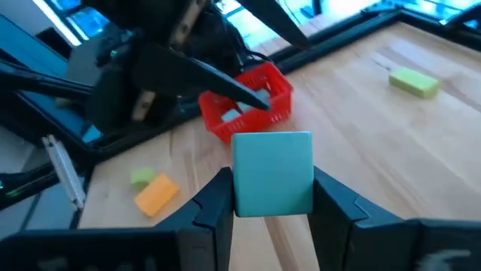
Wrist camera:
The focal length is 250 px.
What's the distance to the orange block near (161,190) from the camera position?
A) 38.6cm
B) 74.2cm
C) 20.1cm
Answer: A
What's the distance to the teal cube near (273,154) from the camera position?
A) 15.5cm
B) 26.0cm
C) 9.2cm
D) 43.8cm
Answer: C
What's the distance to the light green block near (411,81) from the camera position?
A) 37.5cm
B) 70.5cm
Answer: A
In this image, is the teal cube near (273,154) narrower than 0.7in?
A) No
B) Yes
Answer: A
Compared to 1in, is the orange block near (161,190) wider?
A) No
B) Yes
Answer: B
